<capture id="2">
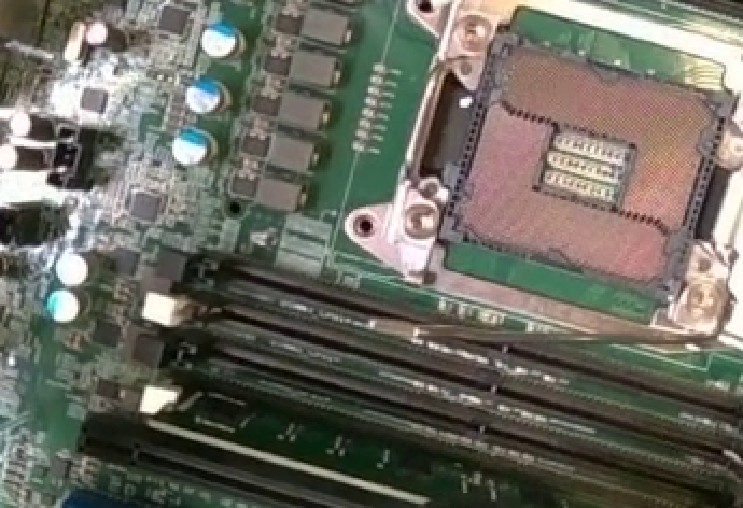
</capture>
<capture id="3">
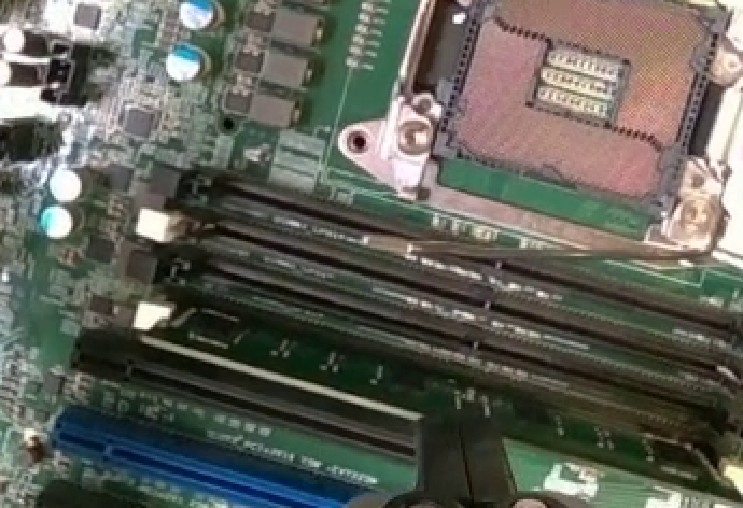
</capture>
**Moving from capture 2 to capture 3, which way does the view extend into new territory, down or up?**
down

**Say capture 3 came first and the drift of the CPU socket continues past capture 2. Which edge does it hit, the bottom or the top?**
the bottom

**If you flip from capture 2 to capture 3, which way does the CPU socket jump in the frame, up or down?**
up

